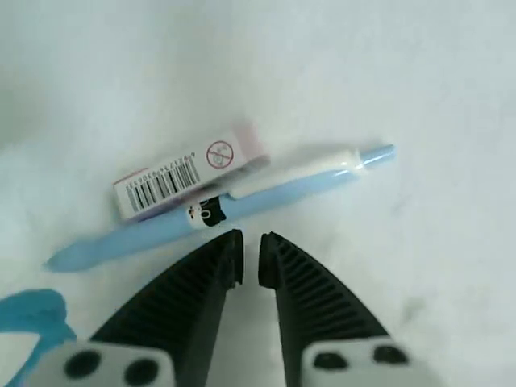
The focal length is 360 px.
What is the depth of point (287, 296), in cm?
10.4
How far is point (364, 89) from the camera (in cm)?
14.8
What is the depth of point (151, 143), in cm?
16.5
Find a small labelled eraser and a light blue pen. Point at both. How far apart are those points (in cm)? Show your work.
Small labelled eraser: pixel (212, 163), depth: about 14.1 cm
Light blue pen: pixel (268, 193), depth: about 14.3 cm
Difference across the image: about 2.5 cm
Depth difference = 14.3 - 14.1 = 0.2 cm
Distance = sqrt(difference across the image^2 + depth difference^2) = sqrt(2.5^2 + 0.2^2) = 2.5 cm
